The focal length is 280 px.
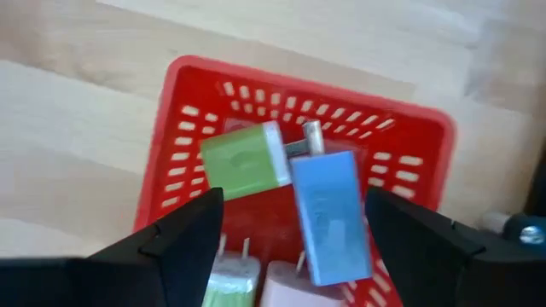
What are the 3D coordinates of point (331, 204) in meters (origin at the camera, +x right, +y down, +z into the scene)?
(0.024, 0.021, 0.113)

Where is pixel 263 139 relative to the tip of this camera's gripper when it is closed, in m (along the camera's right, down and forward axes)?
(-0.015, -0.024, 0.015)

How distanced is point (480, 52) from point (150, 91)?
0.19 meters

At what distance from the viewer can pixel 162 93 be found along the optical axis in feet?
0.34

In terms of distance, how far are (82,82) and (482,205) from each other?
9.75 inches

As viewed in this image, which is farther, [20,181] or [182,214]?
[20,181]

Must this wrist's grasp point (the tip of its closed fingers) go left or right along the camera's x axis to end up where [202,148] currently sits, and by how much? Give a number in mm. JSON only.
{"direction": "left", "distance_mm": 43}

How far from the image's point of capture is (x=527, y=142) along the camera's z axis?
0.518 feet

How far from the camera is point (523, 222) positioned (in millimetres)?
136

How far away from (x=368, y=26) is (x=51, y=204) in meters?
0.22

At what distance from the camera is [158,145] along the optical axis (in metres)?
0.11

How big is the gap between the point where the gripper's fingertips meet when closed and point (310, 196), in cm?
0.7

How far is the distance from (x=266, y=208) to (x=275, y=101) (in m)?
0.07

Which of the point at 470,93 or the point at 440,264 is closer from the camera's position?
the point at 440,264

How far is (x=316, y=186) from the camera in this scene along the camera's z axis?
4.47 inches

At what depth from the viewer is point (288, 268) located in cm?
15.4

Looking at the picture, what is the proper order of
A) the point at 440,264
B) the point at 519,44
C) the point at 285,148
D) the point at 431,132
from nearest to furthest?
the point at 440,264 → the point at 431,132 → the point at 285,148 → the point at 519,44

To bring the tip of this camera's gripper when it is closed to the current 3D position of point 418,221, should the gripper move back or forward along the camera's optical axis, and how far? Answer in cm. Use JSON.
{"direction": "back", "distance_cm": 3.5}

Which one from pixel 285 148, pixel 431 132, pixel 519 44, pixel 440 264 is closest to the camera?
pixel 440 264

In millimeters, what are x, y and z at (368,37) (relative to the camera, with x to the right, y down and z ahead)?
(55, -66, 159)

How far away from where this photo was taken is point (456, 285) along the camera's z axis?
0.06 m

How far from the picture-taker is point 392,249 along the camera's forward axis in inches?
3.46

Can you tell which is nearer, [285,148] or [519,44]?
[285,148]

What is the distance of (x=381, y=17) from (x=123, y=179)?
0.588ft

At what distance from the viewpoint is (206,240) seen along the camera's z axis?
0.09 meters

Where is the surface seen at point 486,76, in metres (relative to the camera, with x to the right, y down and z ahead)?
(0.123, -0.044, 0.157)

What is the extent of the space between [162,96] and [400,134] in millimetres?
103
